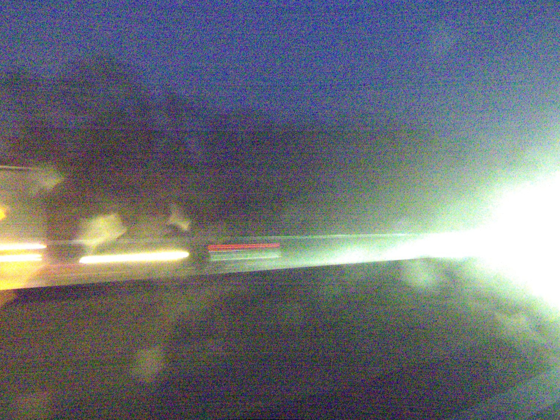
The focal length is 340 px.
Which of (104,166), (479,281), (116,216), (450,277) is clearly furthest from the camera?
(104,166)

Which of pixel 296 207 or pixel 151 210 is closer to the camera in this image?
pixel 151 210

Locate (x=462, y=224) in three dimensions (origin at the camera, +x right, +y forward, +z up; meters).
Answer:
(30.20, 58.38, -2.32)

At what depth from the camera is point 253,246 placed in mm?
12461

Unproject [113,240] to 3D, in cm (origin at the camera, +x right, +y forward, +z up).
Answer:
(-1278, 2596, -227)

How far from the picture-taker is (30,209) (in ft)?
39.3

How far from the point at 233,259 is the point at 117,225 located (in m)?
21.8

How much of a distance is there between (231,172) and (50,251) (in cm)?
3100

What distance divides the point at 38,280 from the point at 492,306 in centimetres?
1380

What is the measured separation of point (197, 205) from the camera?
36.6 m

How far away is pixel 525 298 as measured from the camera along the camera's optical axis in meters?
5.23

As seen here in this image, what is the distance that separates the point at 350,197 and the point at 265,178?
1524 centimetres

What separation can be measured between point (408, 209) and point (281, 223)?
26.1 m

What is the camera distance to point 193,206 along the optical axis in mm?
36292

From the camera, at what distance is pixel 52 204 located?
12.3 m

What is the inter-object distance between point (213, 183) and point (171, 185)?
637cm

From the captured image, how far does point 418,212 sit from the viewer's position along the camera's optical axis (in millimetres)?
57416

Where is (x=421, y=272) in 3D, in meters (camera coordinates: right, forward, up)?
(1.65, 4.09, -0.71)

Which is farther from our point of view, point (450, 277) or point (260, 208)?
point (260, 208)

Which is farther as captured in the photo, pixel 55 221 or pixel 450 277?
pixel 55 221

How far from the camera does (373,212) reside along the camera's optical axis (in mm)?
51584

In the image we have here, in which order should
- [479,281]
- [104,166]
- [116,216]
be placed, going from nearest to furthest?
[479,281], [116,216], [104,166]

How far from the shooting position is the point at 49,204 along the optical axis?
40.3ft
